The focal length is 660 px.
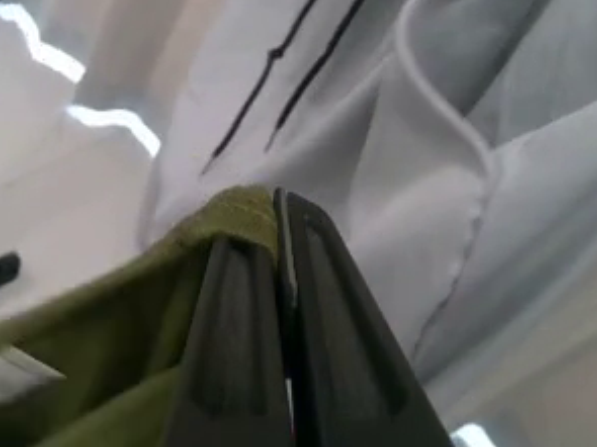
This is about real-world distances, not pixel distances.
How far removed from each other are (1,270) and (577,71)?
3.205 ft

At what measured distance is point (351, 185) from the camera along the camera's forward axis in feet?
1.110

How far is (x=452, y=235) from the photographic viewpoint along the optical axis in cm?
25.6

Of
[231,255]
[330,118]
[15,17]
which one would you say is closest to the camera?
[231,255]

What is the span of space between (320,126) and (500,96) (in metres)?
0.098

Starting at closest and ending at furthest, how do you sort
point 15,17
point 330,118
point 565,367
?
point 330,118, point 565,367, point 15,17

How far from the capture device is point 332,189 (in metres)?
0.356

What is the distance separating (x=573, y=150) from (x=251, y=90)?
273 millimetres

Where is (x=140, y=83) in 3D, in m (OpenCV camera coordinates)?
(-0.329, -0.290, 1.344)

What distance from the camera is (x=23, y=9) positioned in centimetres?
144.5

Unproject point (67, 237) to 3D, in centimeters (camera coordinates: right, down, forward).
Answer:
(-41.9, 2.5, 115.7)

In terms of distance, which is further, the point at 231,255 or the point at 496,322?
the point at 496,322

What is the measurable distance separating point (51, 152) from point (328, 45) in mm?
1011

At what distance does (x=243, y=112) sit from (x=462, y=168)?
0.243 metres

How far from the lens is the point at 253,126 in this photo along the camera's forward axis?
17.82 inches

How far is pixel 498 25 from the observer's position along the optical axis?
28.4 cm

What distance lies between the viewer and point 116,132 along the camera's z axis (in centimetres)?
139.3

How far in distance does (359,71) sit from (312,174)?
0.064 meters

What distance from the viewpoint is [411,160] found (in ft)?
0.919

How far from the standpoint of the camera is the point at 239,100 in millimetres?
474

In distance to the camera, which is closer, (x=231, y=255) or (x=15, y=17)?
(x=231, y=255)

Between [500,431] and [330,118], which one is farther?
[500,431]

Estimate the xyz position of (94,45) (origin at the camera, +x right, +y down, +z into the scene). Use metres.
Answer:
(-0.421, -0.368, 1.320)
